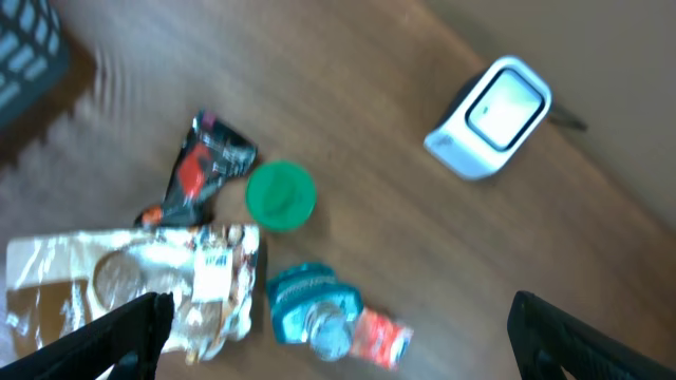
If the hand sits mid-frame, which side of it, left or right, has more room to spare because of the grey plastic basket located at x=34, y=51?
Right
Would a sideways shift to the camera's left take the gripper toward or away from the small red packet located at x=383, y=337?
Away from
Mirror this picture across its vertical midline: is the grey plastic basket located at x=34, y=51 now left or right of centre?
Right
